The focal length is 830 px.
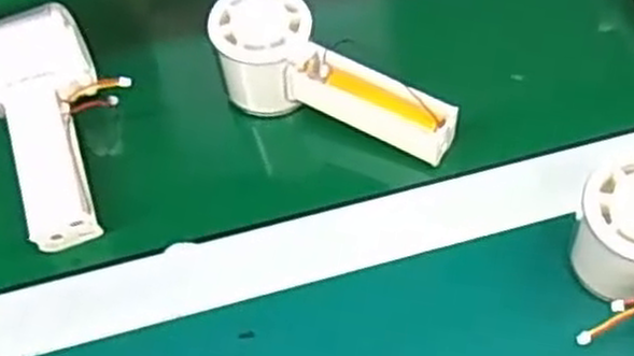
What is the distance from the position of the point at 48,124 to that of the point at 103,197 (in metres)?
0.051

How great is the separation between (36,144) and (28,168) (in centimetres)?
1.5

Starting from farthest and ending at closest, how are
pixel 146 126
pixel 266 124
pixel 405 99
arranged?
pixel 146 126 → pixel 266 124 → pixel 405 99

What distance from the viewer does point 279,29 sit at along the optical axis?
0.484m

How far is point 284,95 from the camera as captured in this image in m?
0.499

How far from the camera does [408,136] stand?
47.1 centimetres

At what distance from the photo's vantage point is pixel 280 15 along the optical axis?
488mm

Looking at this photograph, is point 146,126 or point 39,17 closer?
point 39,17

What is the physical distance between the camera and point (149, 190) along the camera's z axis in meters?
0.526

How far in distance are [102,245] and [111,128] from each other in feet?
0.318

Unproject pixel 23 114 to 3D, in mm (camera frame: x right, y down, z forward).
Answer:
(-166, -36, 498)

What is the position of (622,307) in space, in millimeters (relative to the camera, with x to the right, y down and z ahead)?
(139, 59, 362)

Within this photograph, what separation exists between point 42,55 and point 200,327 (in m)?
0.192

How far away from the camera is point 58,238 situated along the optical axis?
0.472 meters

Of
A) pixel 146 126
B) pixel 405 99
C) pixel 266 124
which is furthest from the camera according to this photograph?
pixel 146 126

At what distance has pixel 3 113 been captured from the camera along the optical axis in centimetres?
50.7

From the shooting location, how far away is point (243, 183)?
1.821 ft

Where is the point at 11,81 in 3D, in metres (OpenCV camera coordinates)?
(-0.175, -0.056, 0.506)

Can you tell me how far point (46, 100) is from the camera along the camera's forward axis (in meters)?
0.498

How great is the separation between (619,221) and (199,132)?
0.322 metres

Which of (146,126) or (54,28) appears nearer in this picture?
(54,28)

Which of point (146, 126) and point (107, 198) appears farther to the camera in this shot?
point (146, 126)

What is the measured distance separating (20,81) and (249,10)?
0.138 m
